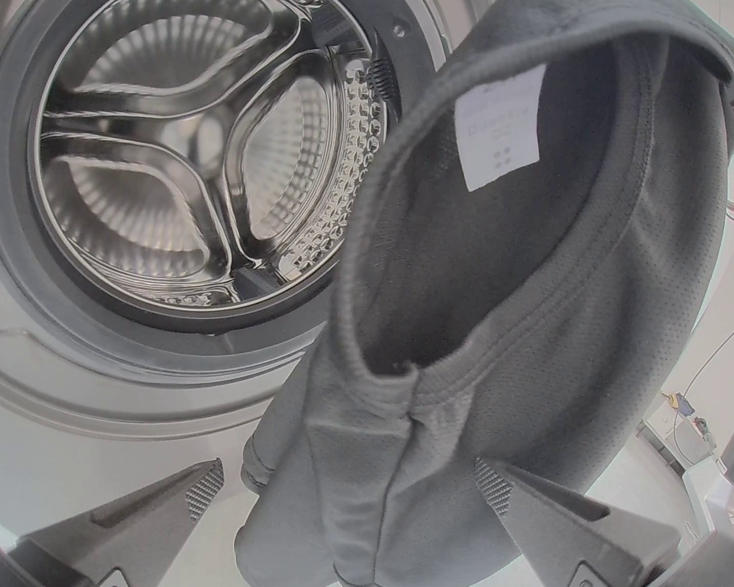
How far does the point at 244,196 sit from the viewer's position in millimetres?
406

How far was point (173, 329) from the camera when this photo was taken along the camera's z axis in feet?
0.638

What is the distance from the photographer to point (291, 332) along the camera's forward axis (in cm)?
24.5

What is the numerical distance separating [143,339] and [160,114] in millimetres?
305

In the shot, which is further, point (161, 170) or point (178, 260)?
point (178, 260)

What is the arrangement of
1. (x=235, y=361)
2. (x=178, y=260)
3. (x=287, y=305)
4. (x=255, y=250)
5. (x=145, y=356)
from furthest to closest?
1. (x=255, y=250)
2. (x=178, y=260)
3. (x=287, y=305)
4. (x=235, y=361)
5. (x=145, y=356)

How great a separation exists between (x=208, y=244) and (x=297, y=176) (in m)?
0.201

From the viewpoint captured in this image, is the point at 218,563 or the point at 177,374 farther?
the point at 218,563

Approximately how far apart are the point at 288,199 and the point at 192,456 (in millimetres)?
438

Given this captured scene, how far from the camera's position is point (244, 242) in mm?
455

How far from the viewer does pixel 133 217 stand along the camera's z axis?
1.010 ft

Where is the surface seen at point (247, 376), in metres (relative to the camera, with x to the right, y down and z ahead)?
(-0.107, 0.073, 0.215)

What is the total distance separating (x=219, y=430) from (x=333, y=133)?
1.623 ft

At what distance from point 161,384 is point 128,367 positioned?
0.104 ft

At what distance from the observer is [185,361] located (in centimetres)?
16.8

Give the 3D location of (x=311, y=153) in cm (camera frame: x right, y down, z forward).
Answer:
(-9.6, -25.8, 45.9)

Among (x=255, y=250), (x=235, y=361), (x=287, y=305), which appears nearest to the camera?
(x=235, y=361)

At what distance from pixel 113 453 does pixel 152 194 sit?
34.2 centimetres

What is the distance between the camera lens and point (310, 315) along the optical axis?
266 mm

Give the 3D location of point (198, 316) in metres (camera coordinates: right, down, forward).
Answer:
(-0.159, 0.019, 0.222)

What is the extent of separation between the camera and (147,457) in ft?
0.551

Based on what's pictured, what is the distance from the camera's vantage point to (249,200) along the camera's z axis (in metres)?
0.422
